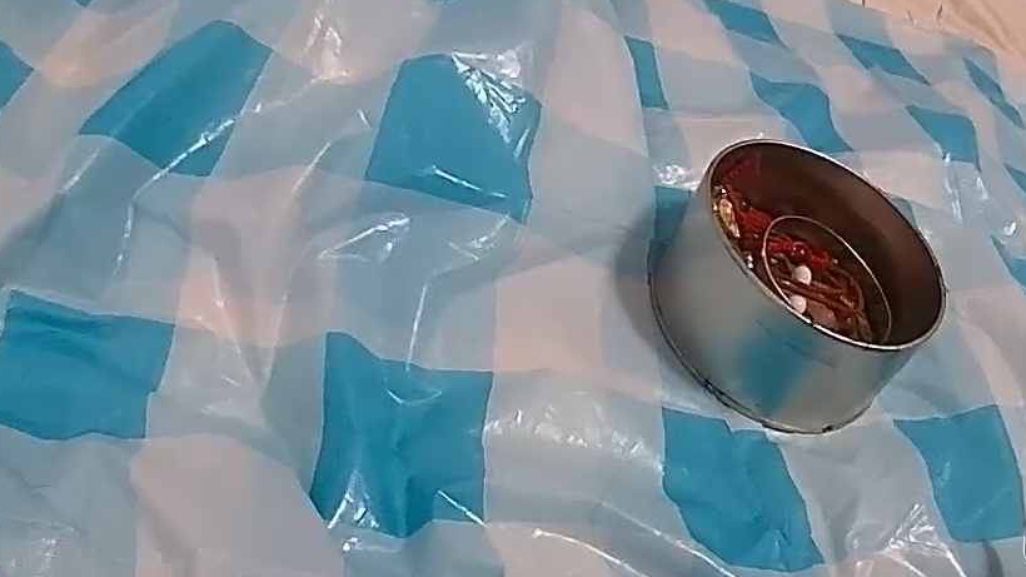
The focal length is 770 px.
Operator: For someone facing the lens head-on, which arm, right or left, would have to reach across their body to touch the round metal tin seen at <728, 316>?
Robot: right
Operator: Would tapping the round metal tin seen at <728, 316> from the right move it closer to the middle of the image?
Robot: yes
